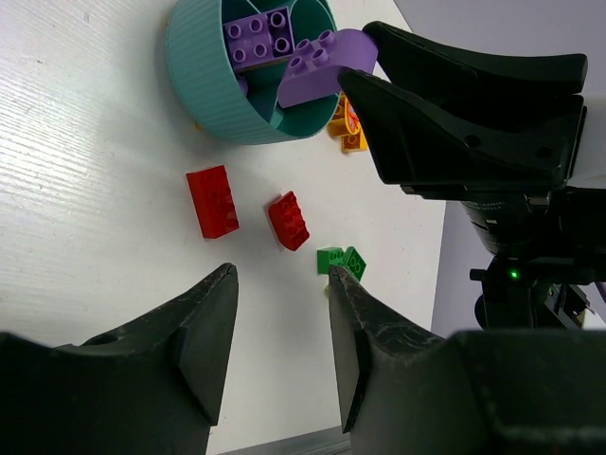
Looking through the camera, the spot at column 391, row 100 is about 8 in away.
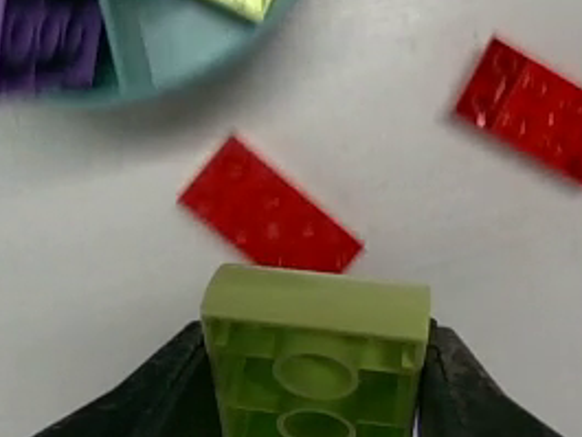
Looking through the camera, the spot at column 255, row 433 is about 6 in away.
